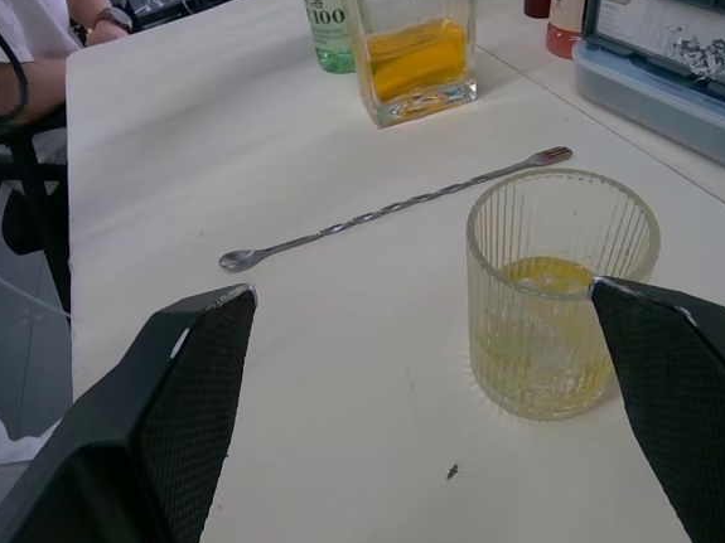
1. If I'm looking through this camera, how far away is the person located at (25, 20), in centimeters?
83.6 centimeters.
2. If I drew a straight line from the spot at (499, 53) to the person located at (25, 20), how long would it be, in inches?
32.6 inches.
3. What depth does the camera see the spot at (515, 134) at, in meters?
0.367 meters.
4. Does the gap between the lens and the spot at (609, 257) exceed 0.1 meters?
Yes.
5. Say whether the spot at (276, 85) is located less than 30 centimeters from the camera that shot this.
No.
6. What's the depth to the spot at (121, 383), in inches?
2.5 inches.
